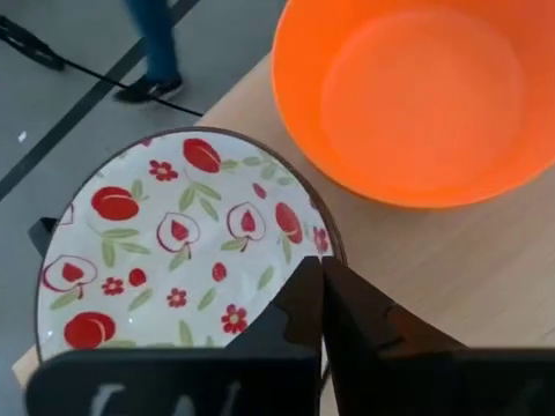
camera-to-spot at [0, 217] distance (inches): 62.5
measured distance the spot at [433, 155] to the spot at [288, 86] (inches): 3.0
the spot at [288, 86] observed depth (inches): 6.2
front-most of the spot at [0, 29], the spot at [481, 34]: spot at [481, 34]
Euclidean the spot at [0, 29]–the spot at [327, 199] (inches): 71.7
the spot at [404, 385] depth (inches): 1.8
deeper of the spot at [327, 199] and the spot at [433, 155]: spot at [327, 199]
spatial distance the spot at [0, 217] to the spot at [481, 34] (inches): 74.6
